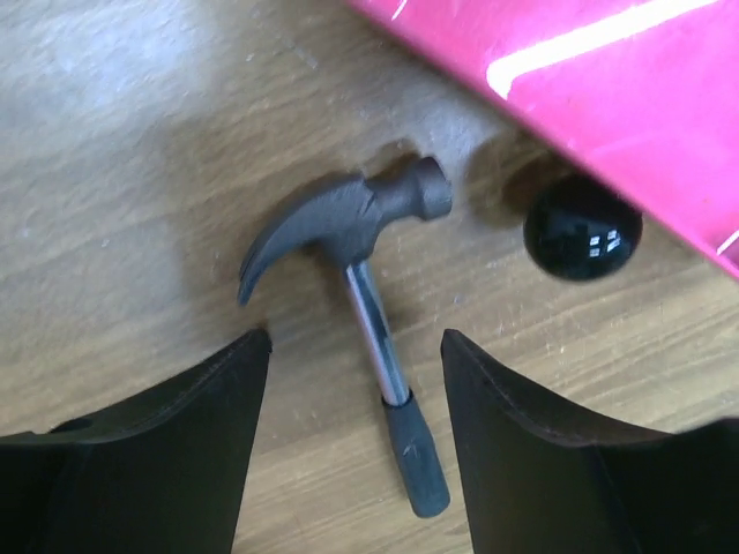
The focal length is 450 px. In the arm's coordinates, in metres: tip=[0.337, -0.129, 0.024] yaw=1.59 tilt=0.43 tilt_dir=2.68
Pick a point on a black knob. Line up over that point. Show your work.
Black knob: at (581, 231)
Going straight down, the gripper lands at: (348, 324)
Offset right in the picture ≈ 0.059 m
Offset up in the picture ≈ 0.043 m
Picture right, in the arm's axes = (cos(yaw), sin(yaw)) = (cos(1.59), sin(1.59)) = (-0.019, 1.000)
Picture up, in the arm's axes = (-sin(yaw), cos(yaw)) = (-1.000, -0.019)
Move = offset right · picture right + offset up · picture up = 0.059 · (-0.019, 1.000) + 0.043 · (-1.000, -0.019) = (-0.044, 0.058) m
New position = tip + move = (0.337, -0.129) + (-0.044, 0.058) = (0.293, -0.071) m
Distance to move = √((-0.044)² + 0.058²) = 0.073 m
Already lined up (within 0.02 m)? 0.073 ≥ 0.02, so no
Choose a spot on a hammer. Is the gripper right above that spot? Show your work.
Hammer: at (342, 218)
Going straight down, the gripper lands at: (348, 324)
Offset right in the picture ≈ -0.003 m
Offset up in the picture ≈ 0.046 m
Picture right, in the arm's axes = (cos(yaw), sin(yaw)) = (cos(1.59), sin(1.59)) = (-0.019, 1.000)
Picture up, in the arm's axes = (-sin(yaw), cos(yaw)) = (-1.000, -0.019)
Move = offset right · picture right + offset up · picture up = -0.003 · (-0.019, 1.000) + 0.046 · (-1.000, -0.019) = (-0.046, -0.004) m
New position = tip + move = (0.337, -0.129) + (-0.046, -0.004) = (0.291, -0.133) m
Distance to move = √((-0.046)² + (-0.004)²) = 0.046 m
Lined up (within 0.02 m)? 0.046 ≥ 0.02, so no
